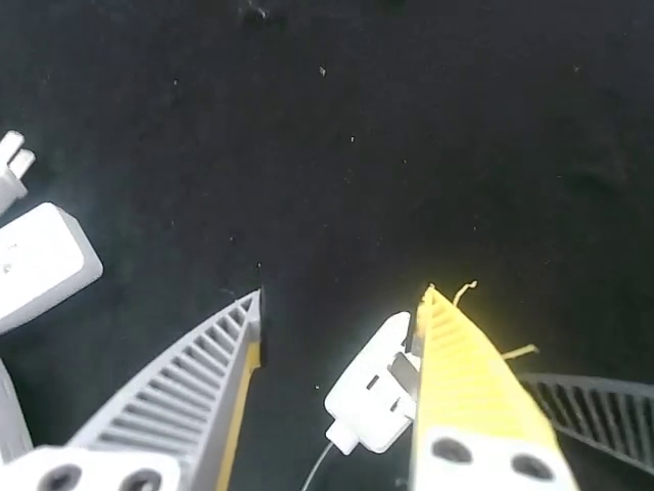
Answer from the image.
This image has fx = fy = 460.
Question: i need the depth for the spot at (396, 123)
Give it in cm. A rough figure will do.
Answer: 24 centimetres

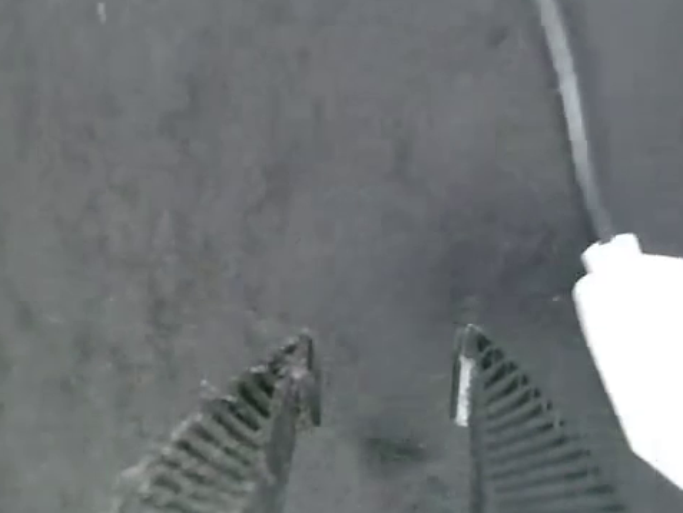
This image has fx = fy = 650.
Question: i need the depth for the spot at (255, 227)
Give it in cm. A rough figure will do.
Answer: 15 centimetres

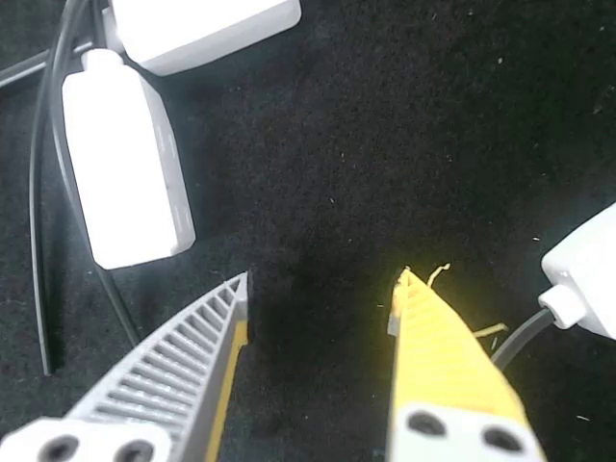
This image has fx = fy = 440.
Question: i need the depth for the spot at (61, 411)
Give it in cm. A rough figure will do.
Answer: 14 centimetres

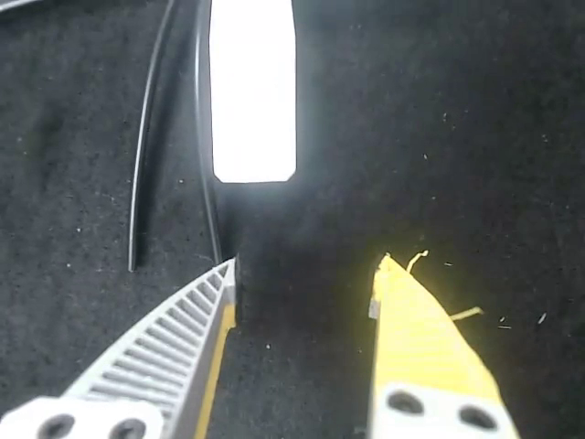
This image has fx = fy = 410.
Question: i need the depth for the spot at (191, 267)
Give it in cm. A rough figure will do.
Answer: 14 centimetres

